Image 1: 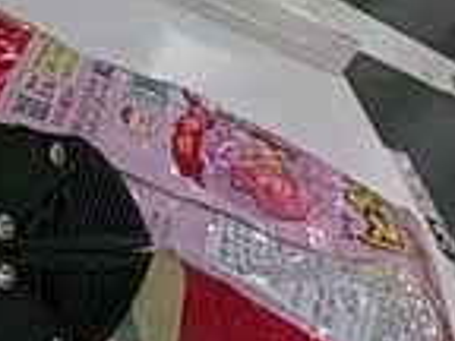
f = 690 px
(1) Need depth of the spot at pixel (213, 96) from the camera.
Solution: Looking through the camera, the spot at pixel (213, 96) is about 0.62 m away.
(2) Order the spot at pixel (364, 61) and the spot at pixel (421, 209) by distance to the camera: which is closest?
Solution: Of the spot at pixel (421, 209) and the spot at pixel (364, 61), the one nearer the lens is the spot at pixel (421, 209).
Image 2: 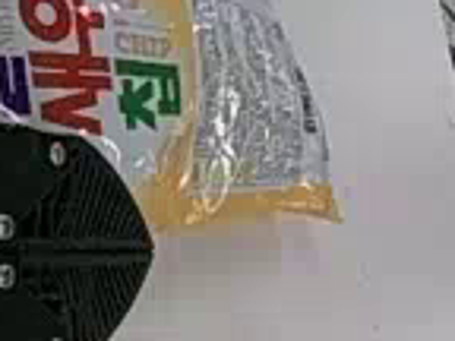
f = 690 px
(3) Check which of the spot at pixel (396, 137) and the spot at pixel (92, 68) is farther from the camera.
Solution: Between the spot at pixel (92, 68) and the spot at pixel (396, 137), the one that lies farther from the camera is the spot at pixel (396, 137).
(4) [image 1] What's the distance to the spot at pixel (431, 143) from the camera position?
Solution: The image puts the spot at pixel (431, 143) at a depth of 3.04 m.
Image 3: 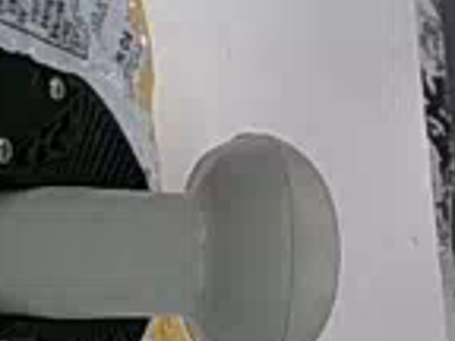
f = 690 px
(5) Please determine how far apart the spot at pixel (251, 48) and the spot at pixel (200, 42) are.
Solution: The Euclidean distance from the spot at pixel (251, 48) to the spot at pixel (200, 42) measures 0.04 m.
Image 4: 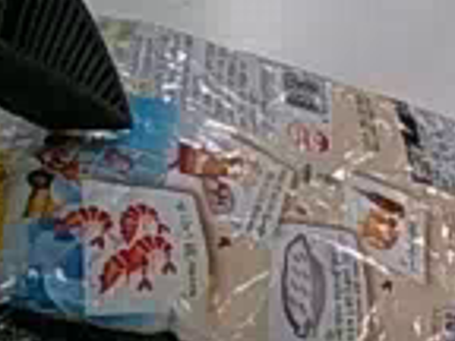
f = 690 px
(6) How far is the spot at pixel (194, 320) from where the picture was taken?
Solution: The scene depth at the spot at pixel (194, 320) is 0.18 m.
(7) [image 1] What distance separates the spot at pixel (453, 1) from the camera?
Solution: The z-distance from the camera to the spot at pixel (453, 1) is 5.74 m.
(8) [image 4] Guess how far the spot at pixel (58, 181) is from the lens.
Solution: The z-distance from the camera to the spot at pixel (58, 181) is 0.20 m.
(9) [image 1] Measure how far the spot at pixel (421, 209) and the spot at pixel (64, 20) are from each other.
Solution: The distance of the spot at pixel (421, 209) from the spot at pixel (64, 20) is about 2.05 m.
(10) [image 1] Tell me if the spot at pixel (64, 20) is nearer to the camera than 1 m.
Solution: yep
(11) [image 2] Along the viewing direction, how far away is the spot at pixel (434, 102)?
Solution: The depth of the spot at pixel (434, 102) is 0.56 m.
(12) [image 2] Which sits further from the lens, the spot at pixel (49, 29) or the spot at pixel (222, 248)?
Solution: Comparing how far the spot at pixel (222, 248) and the spot at pixel (49, 29) are from the camera, the farther is the spot at pixel (222, 248).
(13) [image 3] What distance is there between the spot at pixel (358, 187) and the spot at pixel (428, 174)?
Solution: As the crow flies, the spot at pixel (358, 187) to the spot at pixel (428, 174) is 0.10 m.
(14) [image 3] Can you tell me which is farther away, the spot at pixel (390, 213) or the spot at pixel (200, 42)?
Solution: From the camera's viewpoint, the farther of the spot at pixel (390, 213) and the spot at pixel (200, 42) is the spot at pixel (390, 213).
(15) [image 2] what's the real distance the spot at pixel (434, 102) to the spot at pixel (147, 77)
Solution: Straight-line distance, the spot at pixel (434, 102) to the spot at pixel (147, 77): 0.38 m.
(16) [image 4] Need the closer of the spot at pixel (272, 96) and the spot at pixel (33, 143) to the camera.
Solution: Measured from the camera, the closer of the spot at pixel (272, 96) and the spot at pixel (33, 143) is the spot at pixel (33, 143).
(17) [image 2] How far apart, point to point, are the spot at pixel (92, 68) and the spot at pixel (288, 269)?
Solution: The straight-line distance between the spot at pixel (92, 68) and the spot at pixel (288, 269) is 0.19 m.
